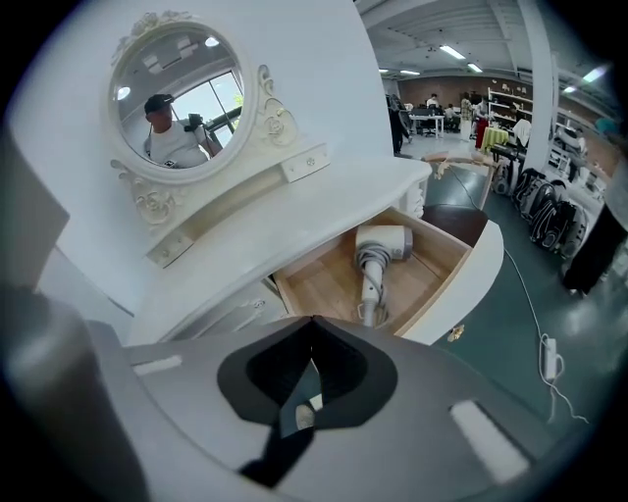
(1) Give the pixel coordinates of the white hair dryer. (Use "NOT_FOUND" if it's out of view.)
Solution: (378, 248)
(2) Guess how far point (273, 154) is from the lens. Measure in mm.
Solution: 492
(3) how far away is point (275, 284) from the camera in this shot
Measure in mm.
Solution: 314
